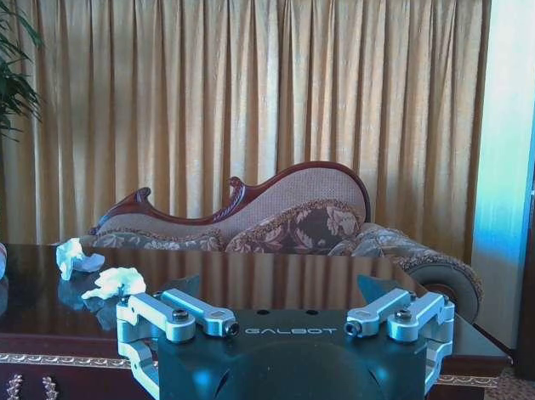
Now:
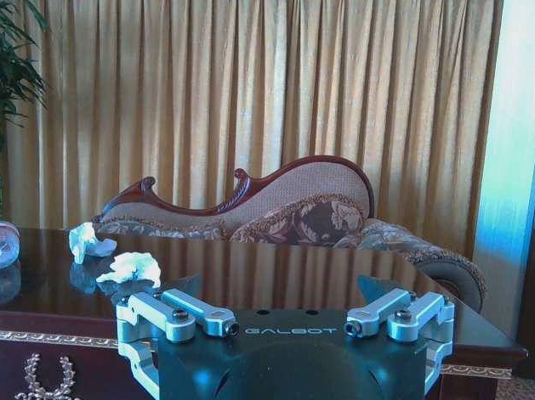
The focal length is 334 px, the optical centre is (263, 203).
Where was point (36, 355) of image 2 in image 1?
[19, 376]
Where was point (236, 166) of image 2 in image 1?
[232, 175]
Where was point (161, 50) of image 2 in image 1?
[154, 61]
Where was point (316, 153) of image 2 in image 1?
[312, 159]
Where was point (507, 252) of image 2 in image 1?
[505, 252]
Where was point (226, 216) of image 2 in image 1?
[222, 225]
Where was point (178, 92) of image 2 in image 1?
[172, 103]
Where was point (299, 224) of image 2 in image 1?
[295, 231]
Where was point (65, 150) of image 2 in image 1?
[60, 163]
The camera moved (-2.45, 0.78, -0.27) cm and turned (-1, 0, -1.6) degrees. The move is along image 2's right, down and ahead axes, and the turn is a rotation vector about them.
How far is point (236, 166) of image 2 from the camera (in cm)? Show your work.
Match in image 1: (232, 175)
Lens distortion: small
Corrected for the turn = (232, 175) rotated by (1, 0, 1.6) degrees = (233, 168)
Shift in x = 233 - 236 = -3 px, too small to triangulate
Depth: about 252.3 cm
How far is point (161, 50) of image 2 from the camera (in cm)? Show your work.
Match in image 1: (154, 61)
Lens distortion: small
Corrected for the turn = (154, 61) rotated by (1, 0, 1.6) degrees = (157, 51)
Shift in x = 157 - 161 = -4 px, too small to triangulate
Depth: about 246.5 cm
